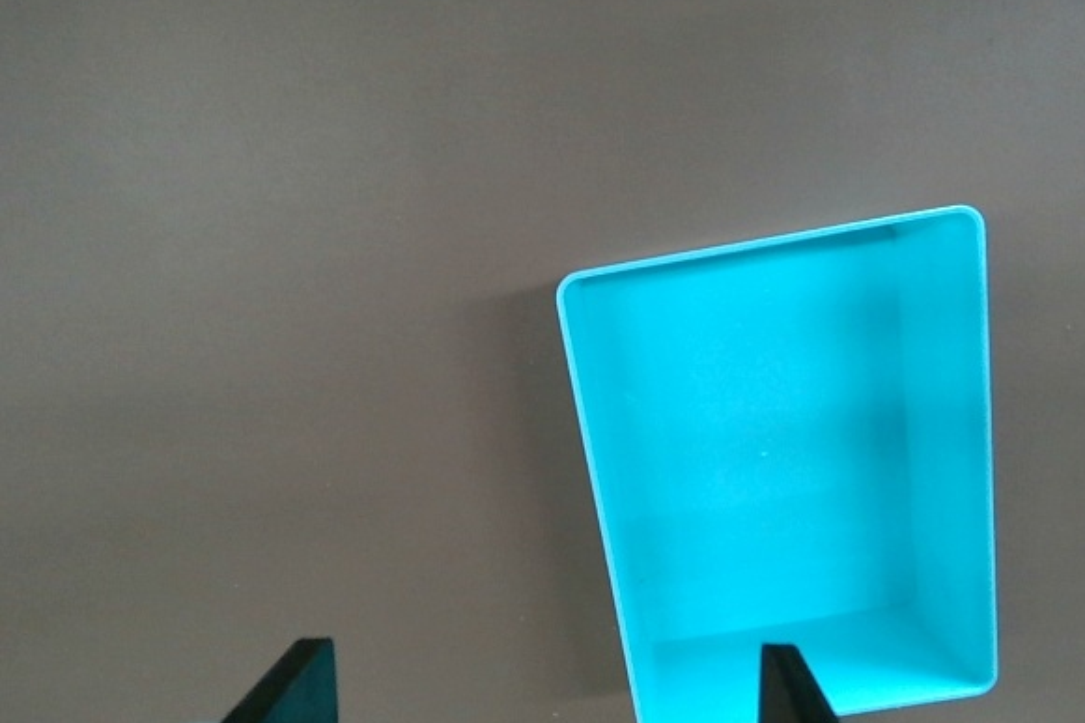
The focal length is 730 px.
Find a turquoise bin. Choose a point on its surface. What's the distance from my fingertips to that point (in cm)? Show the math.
Where the fingertips would meet: pixel (554, 660), depth ≈ 16.4 cm
Turquoise bin: pixel (783, 453), depth ≈ 53.5 cm
Ahead = object depth - fingertip depth = 53.5 - 16.4 = 37.1 cm
Right of the fingertips ≈ 14.5 cm
Down from the fingertips ≈ -1.8 cm
Distance = √(ahead² + right² + down²) = √(37.1² + 14.5² + (-1.8)²) = 39.9 cm
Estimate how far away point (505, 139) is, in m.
0.479
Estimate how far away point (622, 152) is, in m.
0.482
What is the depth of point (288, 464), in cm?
53.3
